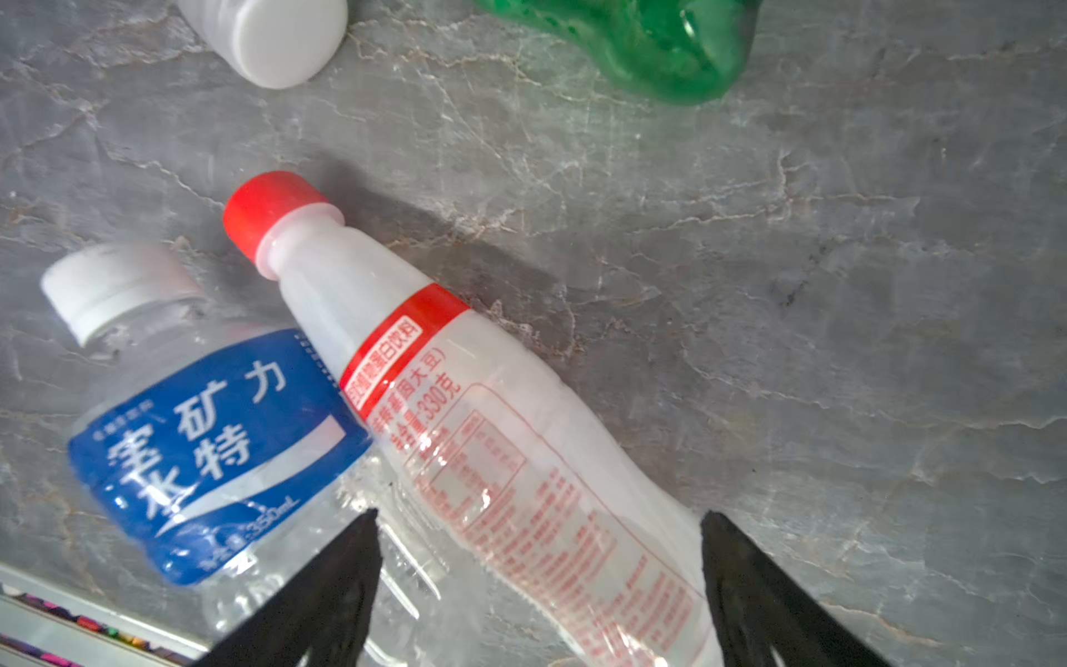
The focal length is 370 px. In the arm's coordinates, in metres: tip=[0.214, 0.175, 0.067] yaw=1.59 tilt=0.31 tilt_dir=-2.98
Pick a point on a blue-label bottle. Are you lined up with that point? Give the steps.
Blue-label bottle: at (213, 439)
Spot straight below the gripper: (556, 540)
Error right in the image ≈ -0.089 m
Error up in the image ≈ 0.023 m
Image right, in the arm's axes = (cos(yaw), sin(yaw)) = (cos(1.59), sin(1.59)) = (-0.019, 1.000)
Image up, in the arm's axes = (-sin(yaw), cos(yaw)) = (-1.000, -0.019)
Move = error right × image right + error up × image up = -0.089 × (-0.019, 1.000) + 0.023 × (-1.000, -0.019) = (-0.021, -0.089) m
Goal = tip + move = (0.214, 0.175) + (-0.021, -0.089) = (0.193, 0.086) m
Distance to move = √((-0.021)² + (-0.089)²) = 0.091 m
Lined up (within 0.02 m)? 0.091 ≥ 0.02, so no
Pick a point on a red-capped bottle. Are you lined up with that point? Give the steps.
Red-capped bottle: at (490, 432)
Spot straight below the gripper: (556, 540)
Error right in the image ≈ -0.018 m
Error up in the image ≈ 0.024 m
Image right, in the arm's axes = (cos(yaw), sin(yaw)) = (cos(1.59), sin(1.59)) = (-0.019, 1.000)
Image up, in the arm's axes = (-sin(yaw), cos(yaw)) = (-1.000, -0.019)
Move = error right × image right + error up × image up = -0.018 × (-0.019, 1.000) + 0.024 × (-1.000, -0.019) = (-0.024, -0.018) m
Goal = tip + move = (0.214, 0.175) + (-0.024, -0.018) = (0.190, 0.157) m
Distance to move = √((-0.024)² + (-0.018)²) = 0.030 m
Lined up (within 0.02 m)? 0.030 ≥ 0.02, so no
